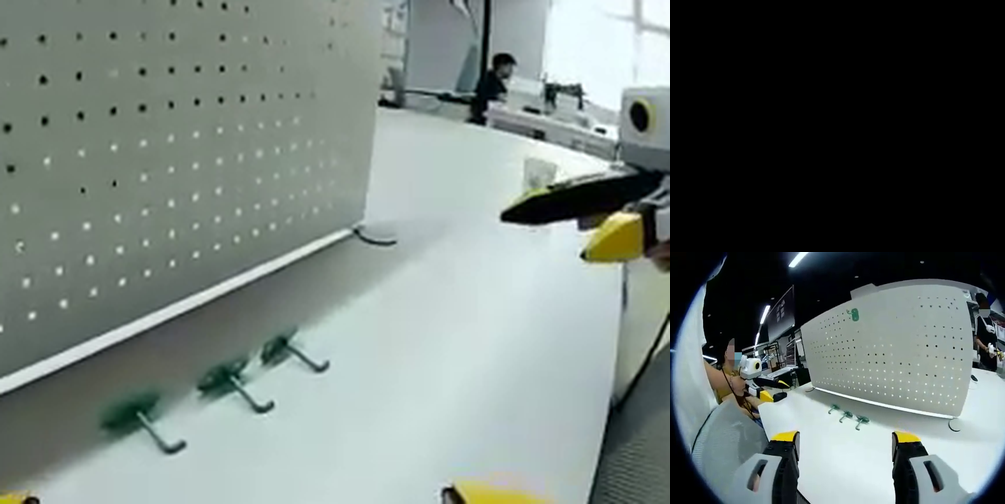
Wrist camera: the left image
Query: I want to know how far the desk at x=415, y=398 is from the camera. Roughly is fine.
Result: It's roughly 345 mm from the lens.
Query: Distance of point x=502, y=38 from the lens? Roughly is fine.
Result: Looks like 5066 mm.
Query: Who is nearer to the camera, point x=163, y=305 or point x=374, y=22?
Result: Closer: point x=163, y=305
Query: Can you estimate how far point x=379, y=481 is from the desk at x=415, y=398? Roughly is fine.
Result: Roughly 89 mm.
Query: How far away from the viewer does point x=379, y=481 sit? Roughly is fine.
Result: The camera is 268 mm from point x=379, y=481.
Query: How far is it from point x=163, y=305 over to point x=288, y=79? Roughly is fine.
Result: The distance is about 236 mm.
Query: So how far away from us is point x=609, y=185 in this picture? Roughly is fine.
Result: Close to 357 mm.
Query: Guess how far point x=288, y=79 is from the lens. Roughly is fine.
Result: Maybe 440 mm.
